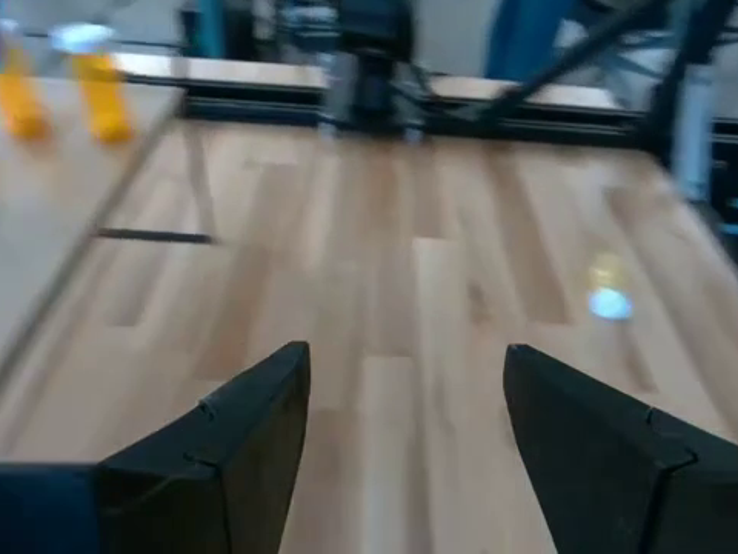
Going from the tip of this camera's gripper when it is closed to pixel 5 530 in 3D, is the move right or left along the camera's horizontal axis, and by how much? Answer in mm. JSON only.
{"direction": "left", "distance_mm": 36}

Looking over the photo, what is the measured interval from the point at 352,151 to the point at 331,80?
0.136 meters

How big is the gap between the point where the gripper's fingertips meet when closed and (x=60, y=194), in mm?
246

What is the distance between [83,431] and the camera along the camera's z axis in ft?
1.073

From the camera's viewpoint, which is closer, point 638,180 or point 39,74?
point 39,74

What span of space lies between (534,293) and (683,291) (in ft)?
0.473

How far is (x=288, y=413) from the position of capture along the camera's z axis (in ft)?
0.274

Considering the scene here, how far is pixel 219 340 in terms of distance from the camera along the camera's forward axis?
38.7cm

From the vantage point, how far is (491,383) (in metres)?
0.374

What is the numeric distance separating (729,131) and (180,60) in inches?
29.90

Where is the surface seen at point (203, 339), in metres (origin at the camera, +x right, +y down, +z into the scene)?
(-0.129, 0.049, 0.387)

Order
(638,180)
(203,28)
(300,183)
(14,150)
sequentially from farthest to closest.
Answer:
(203,28) → (638,180) → (300,183) → (14,150)

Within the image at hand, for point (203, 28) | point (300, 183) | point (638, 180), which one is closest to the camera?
point (300, 183)

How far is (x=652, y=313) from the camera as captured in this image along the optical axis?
0.436 m

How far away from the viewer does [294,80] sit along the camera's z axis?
0.697 metres

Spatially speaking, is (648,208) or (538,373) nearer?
(538,373)

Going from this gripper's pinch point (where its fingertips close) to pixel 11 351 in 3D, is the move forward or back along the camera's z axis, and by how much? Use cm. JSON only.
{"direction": "forward", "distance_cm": 8.9}

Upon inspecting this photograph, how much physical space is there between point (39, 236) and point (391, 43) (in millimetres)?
444

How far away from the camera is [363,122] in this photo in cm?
60.9

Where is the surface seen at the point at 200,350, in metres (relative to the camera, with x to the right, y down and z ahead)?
(-0.128, 0.056, 0.380)

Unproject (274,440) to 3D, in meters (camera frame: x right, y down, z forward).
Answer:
(-0.015, 0.025, 0.077)

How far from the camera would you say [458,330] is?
1.343 ft

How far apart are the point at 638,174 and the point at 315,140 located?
1.294ft

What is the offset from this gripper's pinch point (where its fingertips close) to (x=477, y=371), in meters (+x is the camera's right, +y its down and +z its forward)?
(0.073, 0.053, 0.272)

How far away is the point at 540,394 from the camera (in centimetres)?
8.9

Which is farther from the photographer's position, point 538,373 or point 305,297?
point 305,297

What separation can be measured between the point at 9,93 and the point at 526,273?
0.410m
